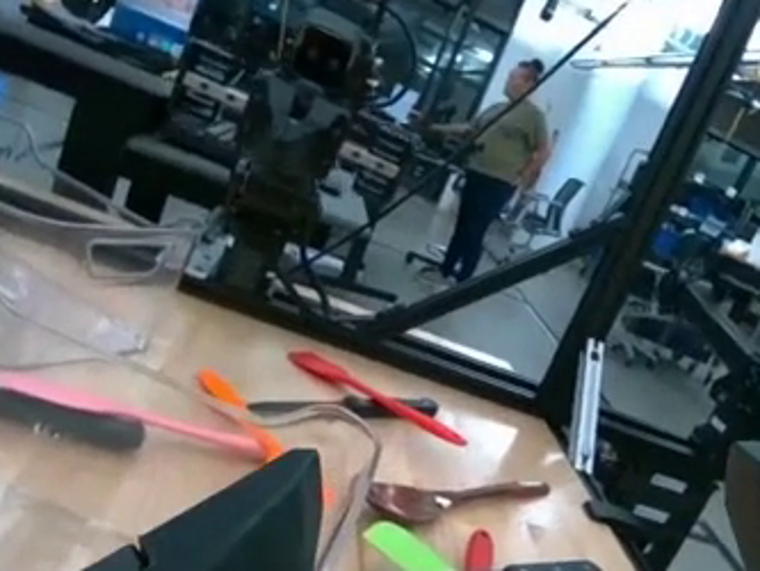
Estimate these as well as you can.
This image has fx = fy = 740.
> To open up space between the gripper and the brown spoon at pixel [411, 505], which way should the gripper move sideways? Answer in JSON.
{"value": "right"}
> To avoid the brown spoon at pixel [411, 505], does the gripper need to move down or up in the image? Answer in JSON.
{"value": "up"}
